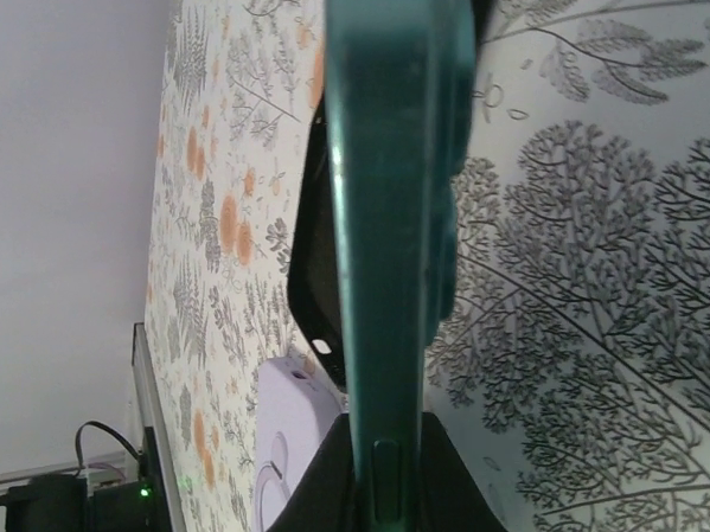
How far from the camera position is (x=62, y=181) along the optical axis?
682 millimetres

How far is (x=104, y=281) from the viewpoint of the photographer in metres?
0.772

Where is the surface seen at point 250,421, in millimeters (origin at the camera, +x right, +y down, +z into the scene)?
(-64, 96, 317)

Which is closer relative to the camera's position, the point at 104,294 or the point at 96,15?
the point at 96,15

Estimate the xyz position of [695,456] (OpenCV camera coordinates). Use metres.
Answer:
(0.062, 0.035, 0.088)

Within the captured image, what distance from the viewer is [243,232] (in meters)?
0.331

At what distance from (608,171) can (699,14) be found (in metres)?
0.031

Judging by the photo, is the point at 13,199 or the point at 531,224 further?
the point at 13,199

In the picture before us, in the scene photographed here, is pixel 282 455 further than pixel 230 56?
No

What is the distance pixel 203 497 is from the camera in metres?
0.434

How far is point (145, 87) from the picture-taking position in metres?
0.666

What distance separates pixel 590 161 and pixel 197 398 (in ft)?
1.345

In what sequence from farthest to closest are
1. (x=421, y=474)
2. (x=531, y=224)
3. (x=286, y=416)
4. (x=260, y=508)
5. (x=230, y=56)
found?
1. (x=230, y=56)
2. (x=260, y=508)
3. (x=286, y=416)
4. (x=531, y=224)
5. (x=421, y=474)

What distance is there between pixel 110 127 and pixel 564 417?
2.301ft

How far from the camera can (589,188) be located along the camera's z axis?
0.353 feet

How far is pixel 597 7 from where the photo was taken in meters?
0.106

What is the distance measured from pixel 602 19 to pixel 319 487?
0.106 m

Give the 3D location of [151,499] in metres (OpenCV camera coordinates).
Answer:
(-0.227, 0.261, 0.580)

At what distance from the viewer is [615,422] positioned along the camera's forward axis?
0.102 m

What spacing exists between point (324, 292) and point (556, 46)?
13.1 centimetres

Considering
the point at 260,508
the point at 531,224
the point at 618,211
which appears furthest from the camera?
the point at 260,508

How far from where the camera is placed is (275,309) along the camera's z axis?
0.278 metres

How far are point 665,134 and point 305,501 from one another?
0.294ft
